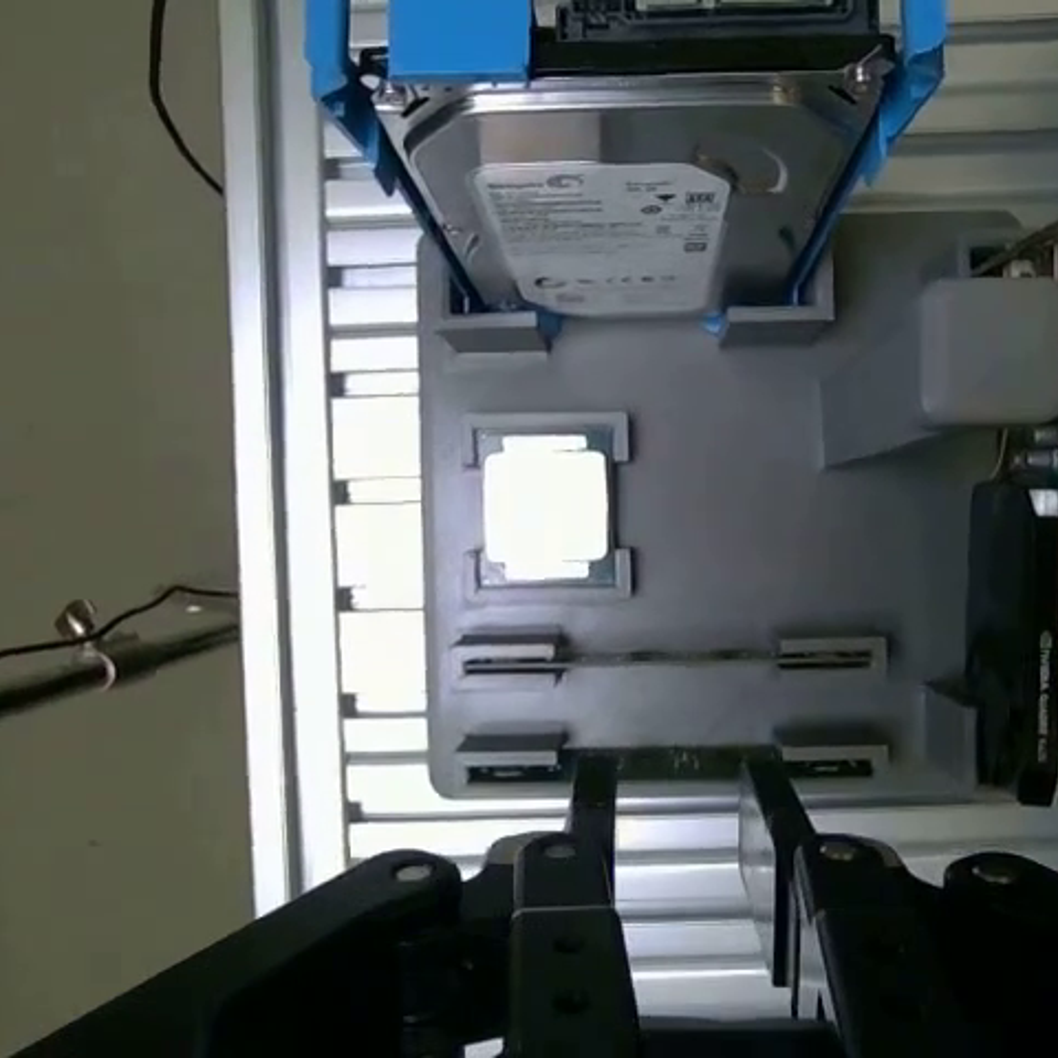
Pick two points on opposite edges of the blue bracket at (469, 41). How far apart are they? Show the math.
Physical size ≈ 2.5 cm
Opposite edges: (391, 41), (530, 41)
Size in pixels = 530 - 391 = 139 px
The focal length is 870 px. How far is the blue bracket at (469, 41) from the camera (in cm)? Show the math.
Depth = focal length * physical size / size in pixels = 870 * 2.5 / 139 = 15.6 cm
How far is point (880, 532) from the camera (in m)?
0.306
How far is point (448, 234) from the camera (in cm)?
23.3
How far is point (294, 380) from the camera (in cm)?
32.2
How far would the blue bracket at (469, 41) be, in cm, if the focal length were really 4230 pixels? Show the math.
Depth = focal length * physical size / size in pixels = 4230 * 2.5 / 139 = 76.1 cm
